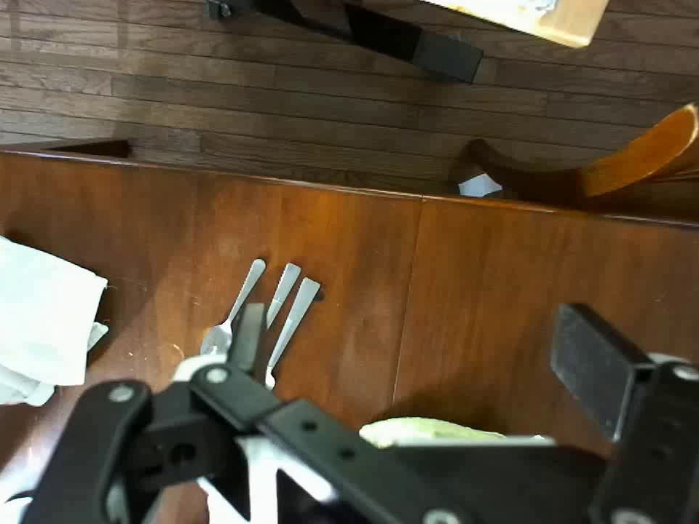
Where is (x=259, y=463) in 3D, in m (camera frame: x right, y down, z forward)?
(-0.016, 0.036, 0.093)

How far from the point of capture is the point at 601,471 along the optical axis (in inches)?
3.63

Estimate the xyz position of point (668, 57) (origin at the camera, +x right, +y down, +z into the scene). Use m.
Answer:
(0.694, -0.448, 1.229)

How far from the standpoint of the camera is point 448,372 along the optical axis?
60.1cm

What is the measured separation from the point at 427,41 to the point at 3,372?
95.9 centimetres

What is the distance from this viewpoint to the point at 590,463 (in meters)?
0.095

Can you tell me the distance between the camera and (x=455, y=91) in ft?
4.139

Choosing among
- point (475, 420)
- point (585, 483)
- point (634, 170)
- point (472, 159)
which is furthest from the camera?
point (472, 159)

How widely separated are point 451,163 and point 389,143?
0.506 feet

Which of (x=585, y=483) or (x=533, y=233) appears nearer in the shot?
(x=585, y=483)

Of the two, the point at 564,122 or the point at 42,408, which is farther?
the point at 564,122

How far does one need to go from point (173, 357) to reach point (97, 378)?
104 millimetres

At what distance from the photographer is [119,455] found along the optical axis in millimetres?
90

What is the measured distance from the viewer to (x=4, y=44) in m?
1.287

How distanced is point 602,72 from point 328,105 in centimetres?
61.8

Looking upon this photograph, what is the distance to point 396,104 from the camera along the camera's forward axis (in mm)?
1275

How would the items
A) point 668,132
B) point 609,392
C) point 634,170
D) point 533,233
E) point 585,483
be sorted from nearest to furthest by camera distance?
1. point 585,483
2. point 609,392
3. point 668,132
4. point 634,170
5. point 533,233

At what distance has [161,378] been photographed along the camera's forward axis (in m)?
0.620

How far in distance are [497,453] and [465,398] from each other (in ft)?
1.753

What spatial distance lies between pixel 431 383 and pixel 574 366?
1.528 ft

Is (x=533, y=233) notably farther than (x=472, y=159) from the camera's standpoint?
No

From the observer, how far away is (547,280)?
568 millimetres

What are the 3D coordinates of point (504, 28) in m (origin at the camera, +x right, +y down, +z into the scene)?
(0.343, -0.521, 1.221)
